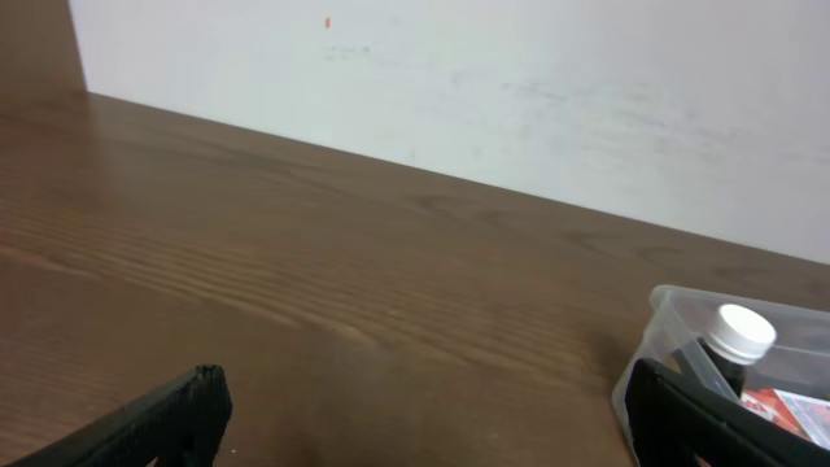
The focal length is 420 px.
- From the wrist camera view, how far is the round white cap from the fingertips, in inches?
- 9.0 inches
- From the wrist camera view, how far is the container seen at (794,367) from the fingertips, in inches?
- 15.0 inches
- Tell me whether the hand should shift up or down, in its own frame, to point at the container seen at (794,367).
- down
